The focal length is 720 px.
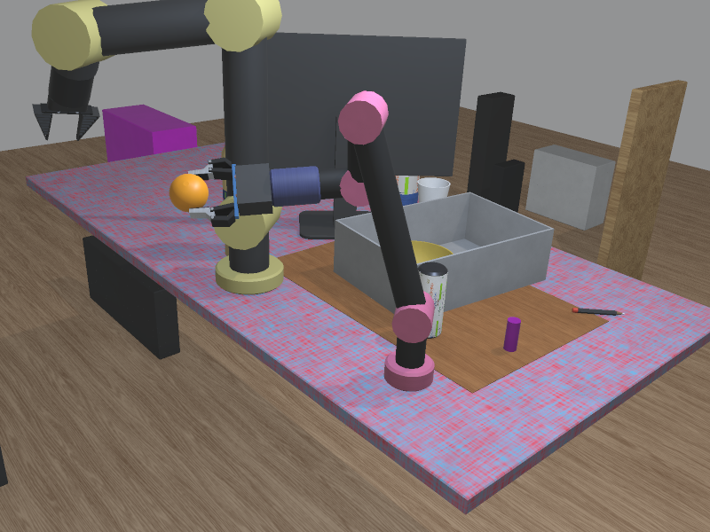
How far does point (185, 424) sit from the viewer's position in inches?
96.94

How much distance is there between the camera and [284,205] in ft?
3.71

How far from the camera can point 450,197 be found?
166.3 cm

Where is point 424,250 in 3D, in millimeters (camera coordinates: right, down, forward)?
(151, -34, 1559)

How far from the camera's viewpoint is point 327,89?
1640 mm

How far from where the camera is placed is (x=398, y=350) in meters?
1.16

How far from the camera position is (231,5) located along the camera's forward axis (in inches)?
47.88

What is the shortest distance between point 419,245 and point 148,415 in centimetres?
139.0

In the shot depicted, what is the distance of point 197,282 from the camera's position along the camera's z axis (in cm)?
148.3

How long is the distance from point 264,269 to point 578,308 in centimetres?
63.2

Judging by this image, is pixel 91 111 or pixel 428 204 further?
pixel 428 204

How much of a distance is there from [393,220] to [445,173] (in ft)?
2.37

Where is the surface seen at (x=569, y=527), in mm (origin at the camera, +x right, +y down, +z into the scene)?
(628, 766, 2106)

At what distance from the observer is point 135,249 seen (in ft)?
5.30

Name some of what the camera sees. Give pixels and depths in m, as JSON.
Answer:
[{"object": "monitor", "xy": [347, 70], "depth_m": 1.625}, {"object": "pencil", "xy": [595, 311], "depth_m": 1.422}, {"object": "cylinder", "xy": [512, 334], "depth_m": 1.269}]

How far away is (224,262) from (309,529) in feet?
3.14

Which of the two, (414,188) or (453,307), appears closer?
(453,307)

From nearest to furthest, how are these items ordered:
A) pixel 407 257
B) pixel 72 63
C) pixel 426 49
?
pixel 407 257 → pixel 72 63 → pixel 426 49
